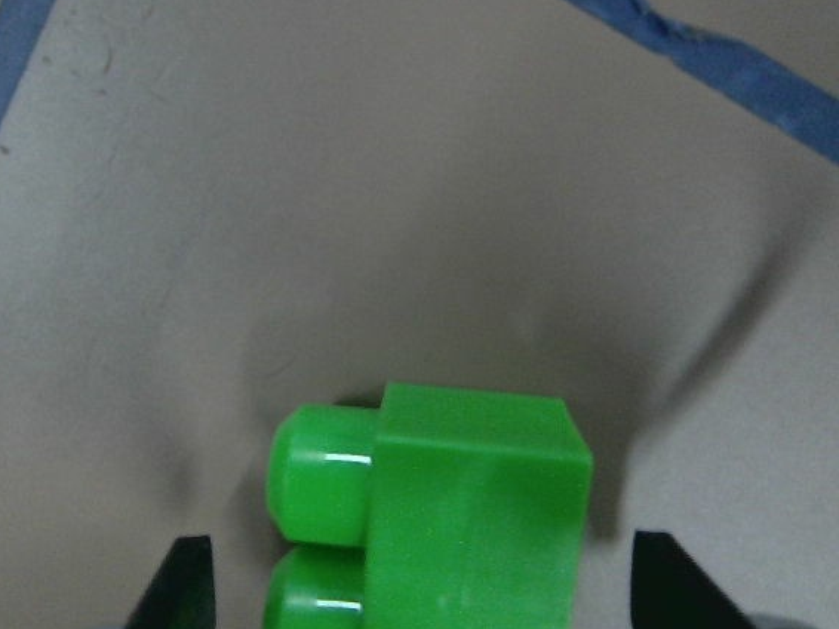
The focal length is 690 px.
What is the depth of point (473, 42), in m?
0.13
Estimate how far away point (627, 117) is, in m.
0.13
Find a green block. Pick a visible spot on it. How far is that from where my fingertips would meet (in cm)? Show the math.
Where the fingertips would meet: at (418, 551), depth ~ 16.0 cm
Green block: at (432, 509), depth ~ 11.8 cm
Forward = object depth - fingertip depth = 11.8 - 16.0 = -4.2 cm
Right of the fingertips ~ -0.1 cm
Down from the fingertips ~ -2.2 cm
Distance = sqrt(forward**2 + right**2 + down**2) = sqrt((-4.2)**2 + (-0.1)**2 + (-2.2)**2) = 4.7 cm
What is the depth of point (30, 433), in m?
0.16
